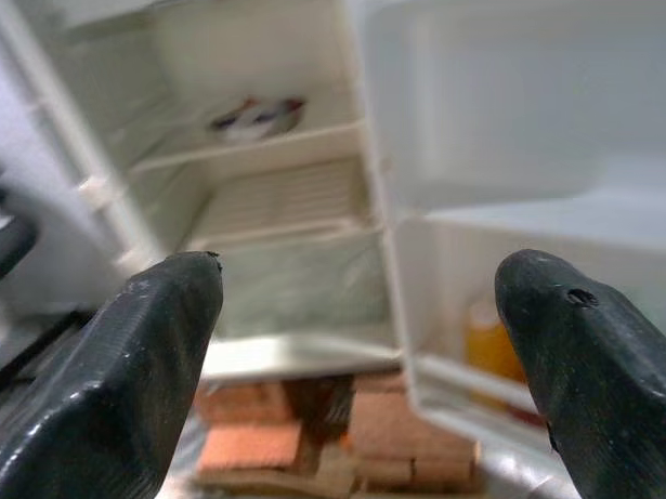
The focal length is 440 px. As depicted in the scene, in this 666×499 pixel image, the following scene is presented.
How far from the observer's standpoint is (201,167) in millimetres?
902

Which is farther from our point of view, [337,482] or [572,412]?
[337,482]

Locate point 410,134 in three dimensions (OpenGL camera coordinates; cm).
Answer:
(8.0, 11.8, -45.6)

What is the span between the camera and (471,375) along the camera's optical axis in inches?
21.39

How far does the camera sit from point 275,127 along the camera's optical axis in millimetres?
651

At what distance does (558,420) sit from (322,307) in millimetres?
775

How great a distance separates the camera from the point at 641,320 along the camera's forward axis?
0.066 metres

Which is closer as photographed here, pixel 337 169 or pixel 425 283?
pixel 425 283

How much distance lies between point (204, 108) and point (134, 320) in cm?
82.1

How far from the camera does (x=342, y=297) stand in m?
0.832

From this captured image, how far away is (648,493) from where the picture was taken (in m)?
0.062

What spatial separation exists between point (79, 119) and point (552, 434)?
0.662 metres

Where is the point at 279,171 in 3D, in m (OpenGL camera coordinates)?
(-0.111, 0.161, -0.923)

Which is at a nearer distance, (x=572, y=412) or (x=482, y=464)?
(x=572, y=412)

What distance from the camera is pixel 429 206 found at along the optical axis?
45.3 centimetres

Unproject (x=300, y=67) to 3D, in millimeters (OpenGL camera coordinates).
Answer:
(-62, 346, -844)

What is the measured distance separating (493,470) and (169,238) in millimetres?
722

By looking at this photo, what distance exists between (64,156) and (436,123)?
47.6 cm

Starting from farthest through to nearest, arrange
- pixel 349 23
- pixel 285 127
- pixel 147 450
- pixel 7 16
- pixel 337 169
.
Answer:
pixel 337 169 > pixel 285 127 > pixel 7 16 > pixel 349 23 > pixel 147 450

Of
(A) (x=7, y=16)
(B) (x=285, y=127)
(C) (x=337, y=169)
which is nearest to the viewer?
(A) (x=7, y=16)

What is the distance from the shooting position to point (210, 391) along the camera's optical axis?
2.828 feet

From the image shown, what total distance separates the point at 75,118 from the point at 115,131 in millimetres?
79

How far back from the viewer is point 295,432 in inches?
34.43
